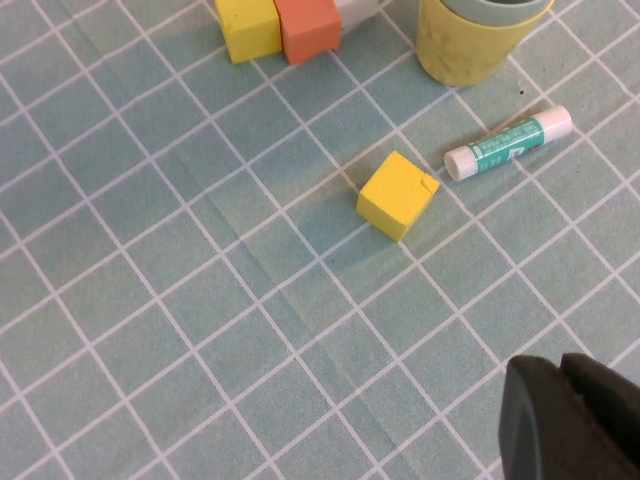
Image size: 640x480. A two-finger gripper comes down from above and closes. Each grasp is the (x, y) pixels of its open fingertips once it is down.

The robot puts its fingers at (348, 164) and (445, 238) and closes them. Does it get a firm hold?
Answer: Yes

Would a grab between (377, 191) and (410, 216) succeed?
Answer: No

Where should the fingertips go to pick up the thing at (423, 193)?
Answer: [[357, 177], [431, 230]]

